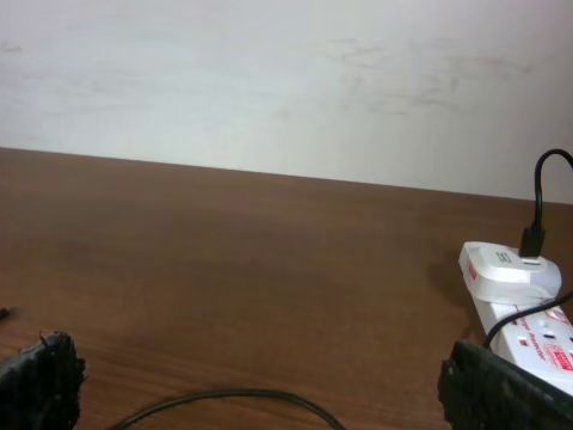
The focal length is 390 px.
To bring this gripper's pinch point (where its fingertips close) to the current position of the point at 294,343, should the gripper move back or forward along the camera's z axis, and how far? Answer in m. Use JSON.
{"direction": "forward", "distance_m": 0.232}

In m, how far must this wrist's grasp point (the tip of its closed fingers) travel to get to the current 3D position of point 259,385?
0.215

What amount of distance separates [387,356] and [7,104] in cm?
72.2

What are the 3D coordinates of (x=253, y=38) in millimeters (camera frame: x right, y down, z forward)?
(-47, -251, 547)

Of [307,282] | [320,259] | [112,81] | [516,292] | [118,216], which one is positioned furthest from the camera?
[112,81]

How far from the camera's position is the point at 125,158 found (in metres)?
0.663

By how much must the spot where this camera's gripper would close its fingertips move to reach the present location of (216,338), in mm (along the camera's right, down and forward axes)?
(-54, 70, 230)

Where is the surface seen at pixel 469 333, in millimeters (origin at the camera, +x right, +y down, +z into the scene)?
(162, 105, 351)

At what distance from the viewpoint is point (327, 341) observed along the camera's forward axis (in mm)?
332

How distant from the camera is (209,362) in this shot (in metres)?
0.303

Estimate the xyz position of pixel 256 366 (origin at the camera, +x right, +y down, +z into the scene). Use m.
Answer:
(-0.024, 0.118, 0.303)

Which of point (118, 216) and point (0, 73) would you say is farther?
point (0, 73)

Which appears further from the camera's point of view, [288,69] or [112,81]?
[112,81]

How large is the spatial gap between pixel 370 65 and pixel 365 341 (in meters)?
0.382

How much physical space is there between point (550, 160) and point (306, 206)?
358 millimetres

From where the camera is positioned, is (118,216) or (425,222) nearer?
(118,216)

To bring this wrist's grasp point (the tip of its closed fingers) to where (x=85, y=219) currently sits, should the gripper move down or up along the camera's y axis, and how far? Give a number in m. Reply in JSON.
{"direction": "up", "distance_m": 0.029}

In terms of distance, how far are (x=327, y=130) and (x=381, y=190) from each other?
0.406 feet

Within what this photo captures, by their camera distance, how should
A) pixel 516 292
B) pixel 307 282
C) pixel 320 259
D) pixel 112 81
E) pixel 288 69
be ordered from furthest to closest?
pixel 112 81, pixel 288 69, pixel 320 259, pixel 307 282, pixel 516 292

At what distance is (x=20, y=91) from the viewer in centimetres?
62.9

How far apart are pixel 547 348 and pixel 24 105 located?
2.590 ft

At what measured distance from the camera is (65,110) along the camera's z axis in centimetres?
63.7

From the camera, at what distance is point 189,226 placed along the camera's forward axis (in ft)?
1.582

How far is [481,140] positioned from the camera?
1.876 feet

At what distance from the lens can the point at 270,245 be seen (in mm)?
457

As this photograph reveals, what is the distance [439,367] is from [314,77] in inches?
16.24

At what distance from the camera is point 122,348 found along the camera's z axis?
30.8 centimetres
